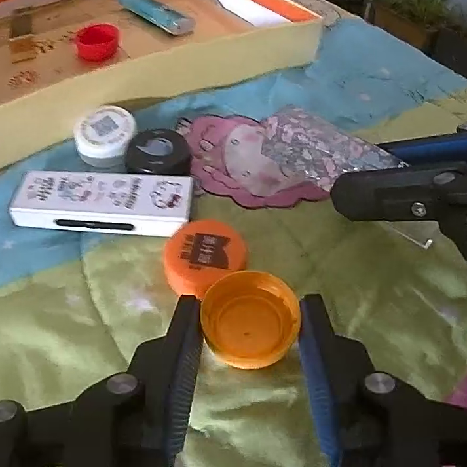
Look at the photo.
Prompt: If you ran a tape measure from the lens to each object, which of the black lid at (157, 152) or the light blue tube would give the larger reading?
Response: the light blue tube

Prompt: If this picture were rotated 90 degrees clockwise, which of the white lid at (105, 133) or the red cap at (97, 42) would be further left?
Response: the white lid

Prompt: Scanning upward from the bottom edge of the image, which of the red cap at (97, 42) or the upturned orange cap at (252, 320) do you hit last?
Response: the red cap

